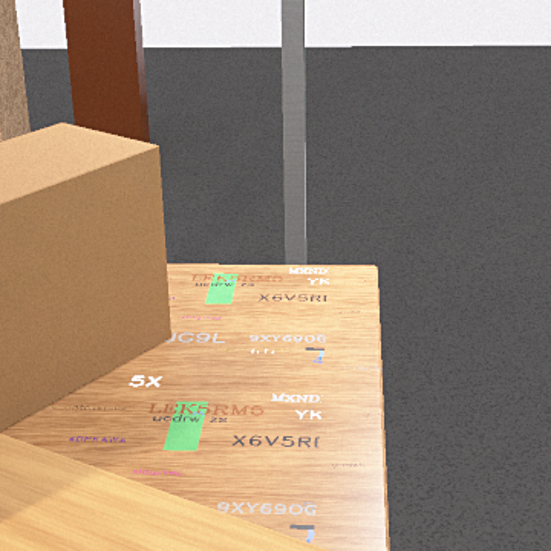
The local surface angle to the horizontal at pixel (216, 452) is 0°.
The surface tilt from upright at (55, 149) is 90°.
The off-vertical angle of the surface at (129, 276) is 0°.
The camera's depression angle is 24°.
